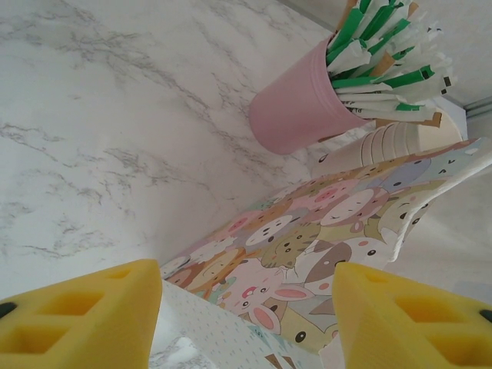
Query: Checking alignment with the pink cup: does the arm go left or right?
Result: right
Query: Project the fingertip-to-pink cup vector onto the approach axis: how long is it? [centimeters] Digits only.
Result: 29.1
